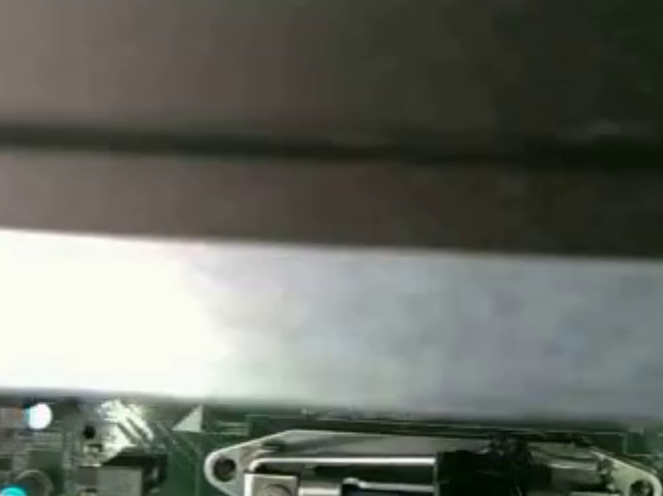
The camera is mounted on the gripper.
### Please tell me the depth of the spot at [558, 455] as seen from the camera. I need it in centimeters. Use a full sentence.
The distance between the lens and the spot at [558, 455] is 17.6 cm.

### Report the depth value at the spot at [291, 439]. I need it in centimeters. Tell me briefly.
The spot at [291, 439] sits 18.6 cm from the camera.

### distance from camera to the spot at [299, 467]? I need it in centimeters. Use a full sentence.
The spot at [299, 467] lies at roughly 18.4 cm from the camera.

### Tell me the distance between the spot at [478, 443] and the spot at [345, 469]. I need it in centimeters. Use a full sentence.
The segment joining the spot at [478, 443] and the spot at [345, 469] has a length of 3.0 cm.

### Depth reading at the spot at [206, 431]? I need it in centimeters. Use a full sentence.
The estimated depth of the spot at [206, 431] from the camera is 19.0 cm.

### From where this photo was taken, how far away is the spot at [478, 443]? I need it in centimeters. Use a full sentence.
The camera sees the spot at [478, 443] at a depth of 17.6 cm.

